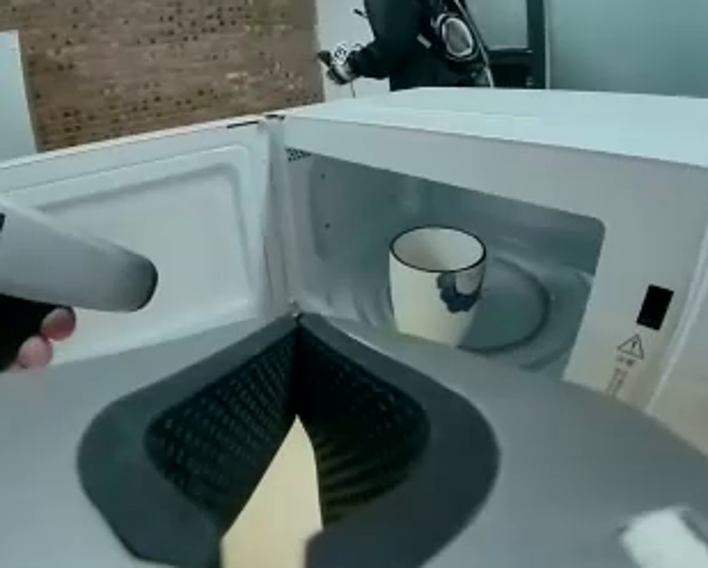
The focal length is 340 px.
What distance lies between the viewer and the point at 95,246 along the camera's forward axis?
101mm

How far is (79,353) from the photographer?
0.306 metres

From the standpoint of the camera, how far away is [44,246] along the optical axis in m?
0.086

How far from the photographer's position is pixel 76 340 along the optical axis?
30.0 cm

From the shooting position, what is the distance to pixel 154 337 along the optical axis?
0.344 meters

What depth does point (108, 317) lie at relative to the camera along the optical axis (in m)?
0.311

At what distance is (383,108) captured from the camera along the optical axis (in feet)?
0.904

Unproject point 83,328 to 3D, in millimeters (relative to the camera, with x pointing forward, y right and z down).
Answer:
(300, -262, 64)

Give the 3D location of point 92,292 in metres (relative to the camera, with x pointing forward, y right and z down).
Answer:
(0.105, -0.090, 0.009)

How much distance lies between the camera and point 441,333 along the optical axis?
0.298 m
